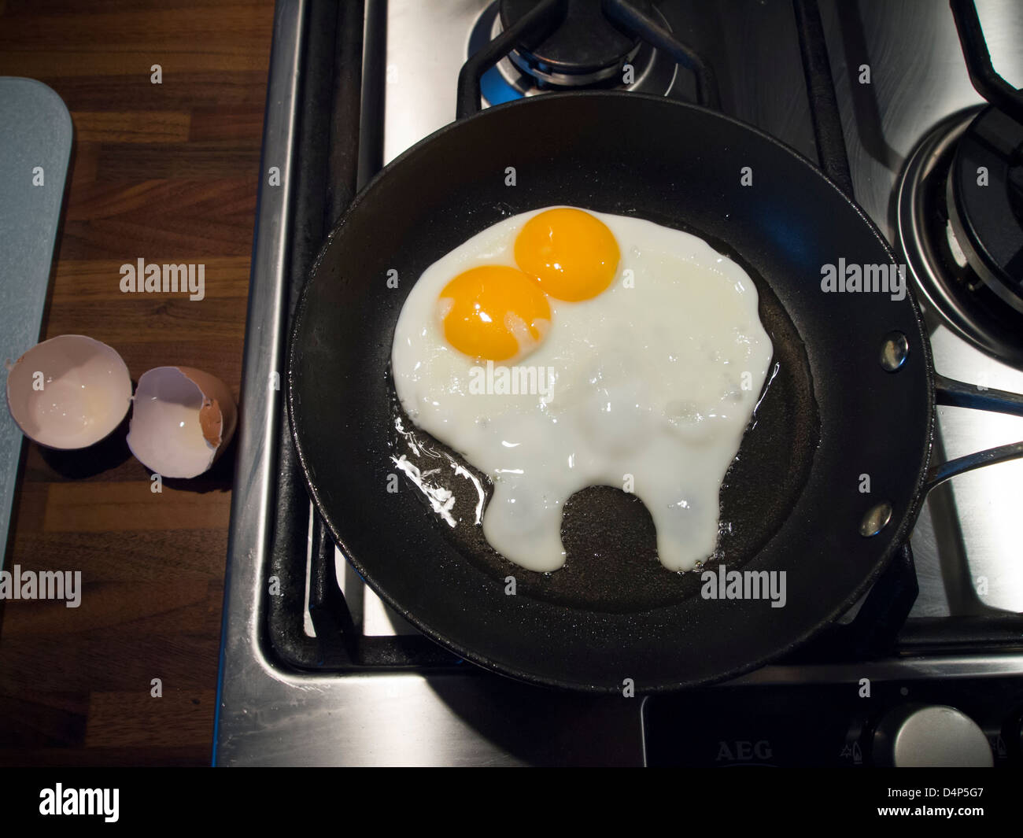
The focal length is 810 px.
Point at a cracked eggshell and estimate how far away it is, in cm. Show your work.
Position in the image: (180, 421)
Endpoints: (162, 476), (198, 370)
Size in pixels = sqrt((198 - 162)**2 + (476 - 370)**2) = 112 px
Actual size ~ 5.4 cm
Depth = focal length * actual size / size in pixels = 810 * 5.4 / 112 = 39.1 cm
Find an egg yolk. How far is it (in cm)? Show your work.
Position in the image: (493, 313)
Endpoints: (438, 306), (549, 319)
Size in pixels = sqrt((549 - 438)**2 + (319 - 306)**2) = 112 px
Actual size ~ 4.7 cm
Depth = focal length * actual size / size in pixels = 810 * 4.7 / 112 = 34.0 cm
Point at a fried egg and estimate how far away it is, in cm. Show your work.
Position in the image: (584, 372)
Endpoints: (406, 305), (744, 431)
Size in pixels = sqrt((744 - 406)**2 + (431 - 305)**2) = 361 px
Actual size ~ 15.0 cm
Depth = focal length * actual size / size in pixels = 810 * 15.0 / 361 = 33.7 cm
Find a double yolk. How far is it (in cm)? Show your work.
Position in the image: (527, 288)
Endpoints: (449, 343), (607, 227)
Size in pixels = sqrt((607 - 449)**2 + (343 - 227)**2) = 196 px
Actual size ~ 8.3 cm
Depth = focal length * actual size / size in pixels = 810 * 8.3 / 196 = 34.3 cm
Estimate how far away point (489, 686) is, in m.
0.302
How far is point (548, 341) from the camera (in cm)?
34.2
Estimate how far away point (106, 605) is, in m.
0.390
